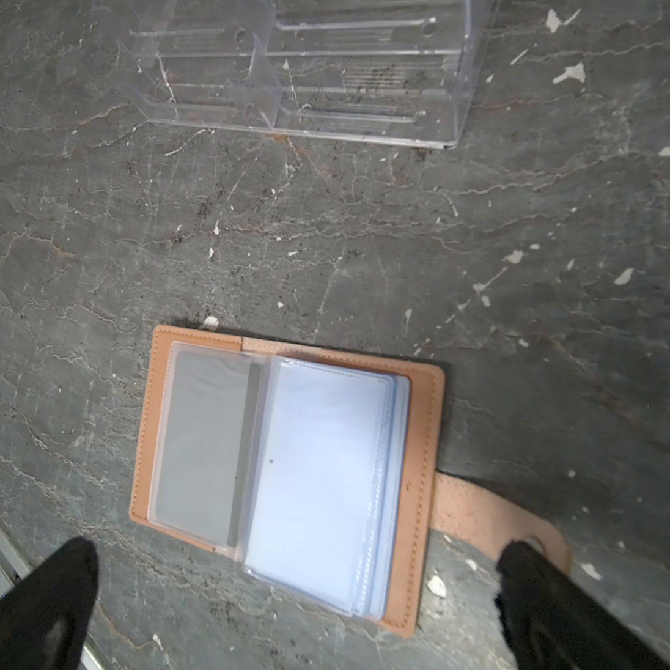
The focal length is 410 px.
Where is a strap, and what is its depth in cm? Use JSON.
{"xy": [473, 513], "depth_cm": 16.2}
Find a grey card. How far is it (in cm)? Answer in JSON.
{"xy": [204, 444], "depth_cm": 21.5}
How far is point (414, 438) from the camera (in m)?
0.174
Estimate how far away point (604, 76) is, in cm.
16.2
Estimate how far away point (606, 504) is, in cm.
14.8
